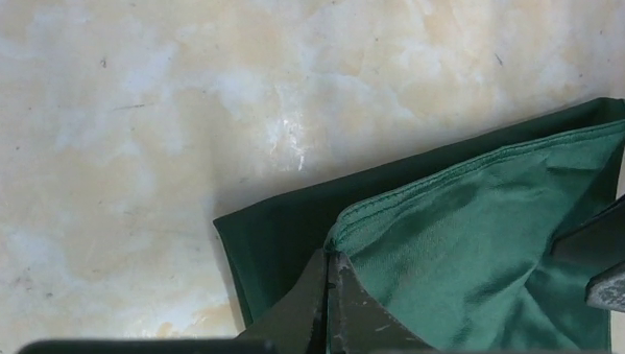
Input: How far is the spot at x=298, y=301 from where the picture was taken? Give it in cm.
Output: around 9.9 centimeters
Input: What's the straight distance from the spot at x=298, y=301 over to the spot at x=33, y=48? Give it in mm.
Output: around 117 millimeters
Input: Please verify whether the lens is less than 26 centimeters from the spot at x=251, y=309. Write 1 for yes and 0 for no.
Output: 1
